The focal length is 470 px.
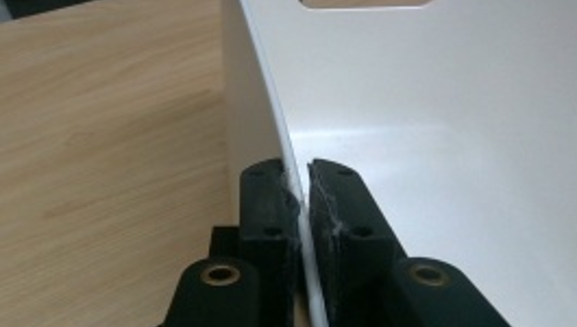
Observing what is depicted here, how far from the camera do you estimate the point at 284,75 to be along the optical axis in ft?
0.960

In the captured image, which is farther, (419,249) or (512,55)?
(512,55)

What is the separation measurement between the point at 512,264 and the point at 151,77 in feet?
0.920

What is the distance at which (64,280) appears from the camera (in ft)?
0.764

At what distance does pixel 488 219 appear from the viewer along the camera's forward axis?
10.81 inches

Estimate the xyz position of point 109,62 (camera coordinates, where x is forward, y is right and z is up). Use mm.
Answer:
(381, -146, 83)

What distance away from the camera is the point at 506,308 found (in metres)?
0.235

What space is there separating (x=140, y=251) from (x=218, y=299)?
199mm

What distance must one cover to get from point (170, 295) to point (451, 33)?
0.224 m

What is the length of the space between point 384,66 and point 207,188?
0.133m

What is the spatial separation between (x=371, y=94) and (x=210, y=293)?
0.259m

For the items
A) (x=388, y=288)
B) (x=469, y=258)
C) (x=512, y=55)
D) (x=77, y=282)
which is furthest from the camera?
(x=512, y=55)

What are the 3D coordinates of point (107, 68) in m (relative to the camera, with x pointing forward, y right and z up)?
(0.374, -0.146, 0.076)

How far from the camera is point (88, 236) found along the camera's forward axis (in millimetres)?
254

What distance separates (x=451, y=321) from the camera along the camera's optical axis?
0.062 metres

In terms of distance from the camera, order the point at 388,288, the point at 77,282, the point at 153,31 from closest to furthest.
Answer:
the point at 388,288
the point at 77,282
the point at 153,31

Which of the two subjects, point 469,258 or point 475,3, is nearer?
point 469,258

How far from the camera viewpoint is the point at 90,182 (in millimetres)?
284

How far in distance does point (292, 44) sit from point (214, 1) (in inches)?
8.66

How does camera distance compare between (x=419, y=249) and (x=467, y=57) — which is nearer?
(x=419, y=249)

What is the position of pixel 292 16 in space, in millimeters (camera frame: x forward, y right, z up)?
(275, 2, 84)

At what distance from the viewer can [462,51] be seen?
0.993 ft

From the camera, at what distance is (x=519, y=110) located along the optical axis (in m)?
0.285
